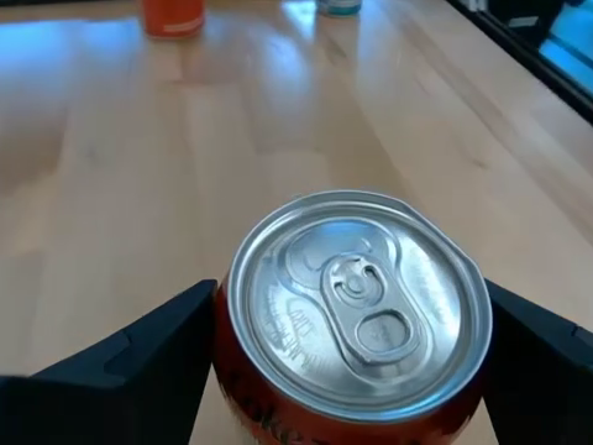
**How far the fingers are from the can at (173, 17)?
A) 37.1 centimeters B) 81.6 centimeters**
A) 37.1 centimeters

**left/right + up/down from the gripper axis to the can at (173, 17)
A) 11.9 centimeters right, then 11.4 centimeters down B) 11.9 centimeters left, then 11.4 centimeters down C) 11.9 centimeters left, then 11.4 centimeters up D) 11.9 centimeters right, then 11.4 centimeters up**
C) 11.9 centimeters left, then 11.4 centimeters up

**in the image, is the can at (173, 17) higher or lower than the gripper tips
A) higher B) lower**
A) higher

